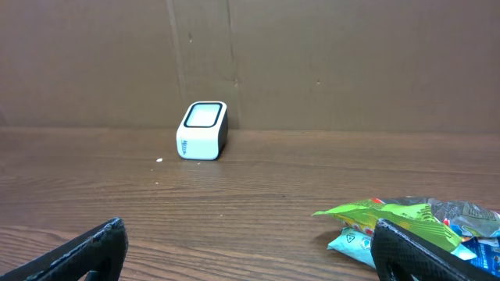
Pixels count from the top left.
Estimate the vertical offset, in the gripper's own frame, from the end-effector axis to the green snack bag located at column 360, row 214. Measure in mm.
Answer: down by 110
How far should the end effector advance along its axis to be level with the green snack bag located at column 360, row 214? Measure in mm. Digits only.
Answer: 137
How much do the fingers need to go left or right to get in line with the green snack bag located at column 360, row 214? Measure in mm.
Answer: right by 117
